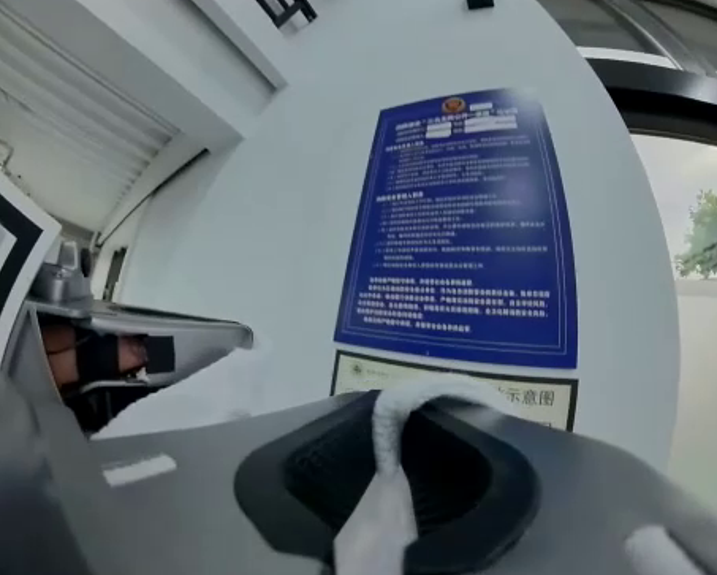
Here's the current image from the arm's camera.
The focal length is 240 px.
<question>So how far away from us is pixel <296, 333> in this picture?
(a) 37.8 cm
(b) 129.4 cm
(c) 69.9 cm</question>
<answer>a</answer>
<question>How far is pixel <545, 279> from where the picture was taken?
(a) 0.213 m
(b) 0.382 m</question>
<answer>a</answer>
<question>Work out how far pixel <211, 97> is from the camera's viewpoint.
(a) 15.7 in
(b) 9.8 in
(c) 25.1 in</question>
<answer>c</answer>
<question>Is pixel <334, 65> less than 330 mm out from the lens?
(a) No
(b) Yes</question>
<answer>a</answer>
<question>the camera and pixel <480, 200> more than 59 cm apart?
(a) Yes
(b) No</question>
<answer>b</answer>
